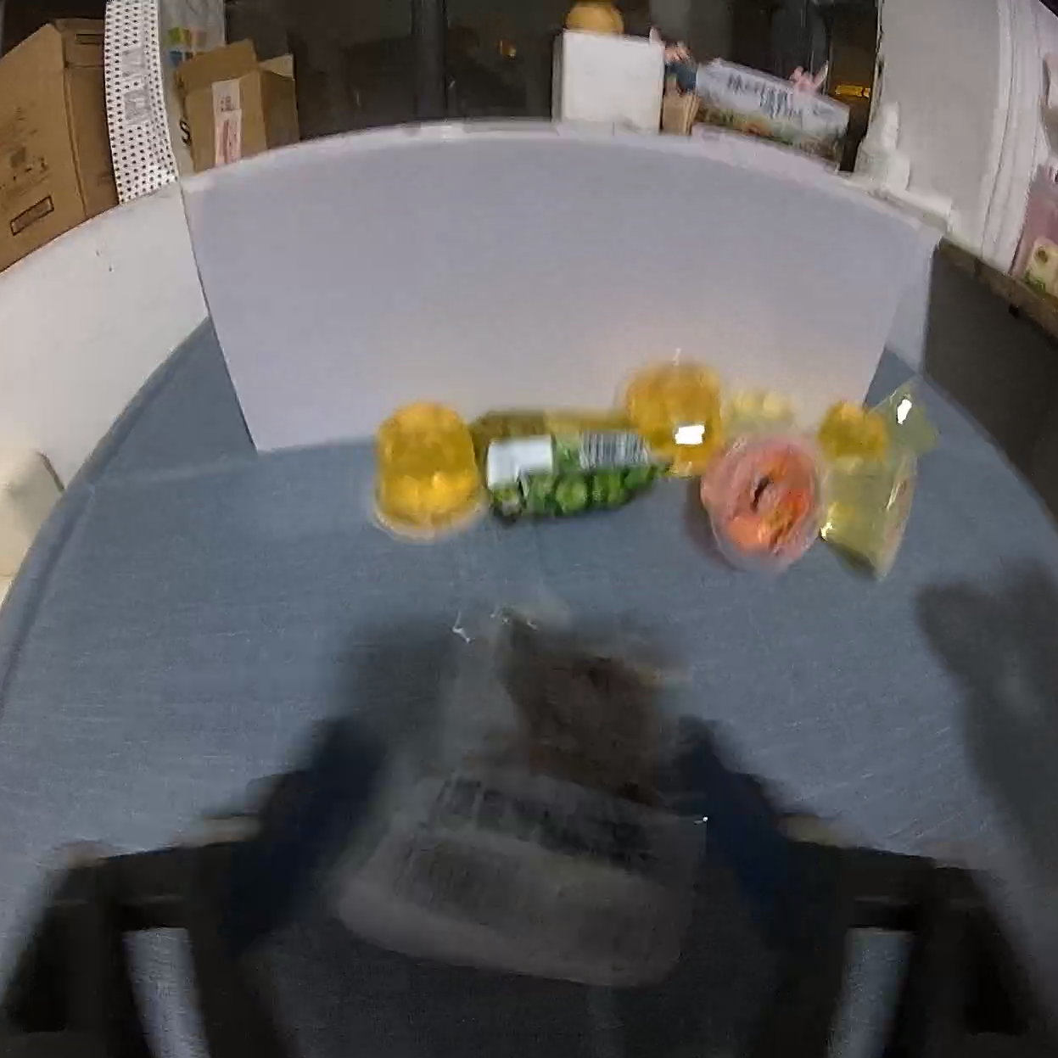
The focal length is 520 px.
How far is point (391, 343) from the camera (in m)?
0.169
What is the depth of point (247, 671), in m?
0.134
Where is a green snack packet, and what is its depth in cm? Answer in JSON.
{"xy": [545, 465], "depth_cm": 16.0}
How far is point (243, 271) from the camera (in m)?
0.136
